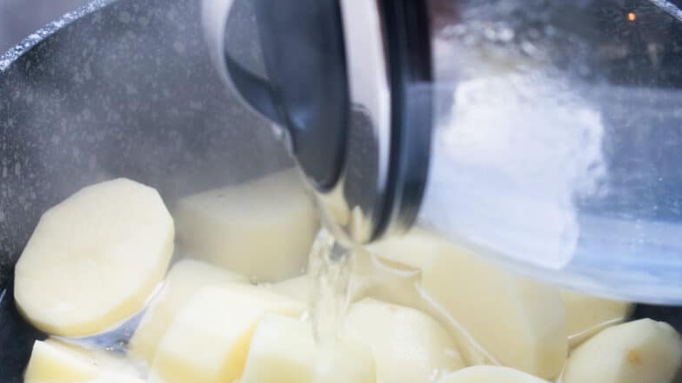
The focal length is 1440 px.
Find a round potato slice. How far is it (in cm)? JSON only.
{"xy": [95, 258], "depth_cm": 44.8}
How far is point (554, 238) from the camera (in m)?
0.341
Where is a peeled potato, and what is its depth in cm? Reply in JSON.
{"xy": [488, 303], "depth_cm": 43.3}
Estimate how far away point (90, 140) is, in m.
0.473
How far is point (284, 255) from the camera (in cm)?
48.0
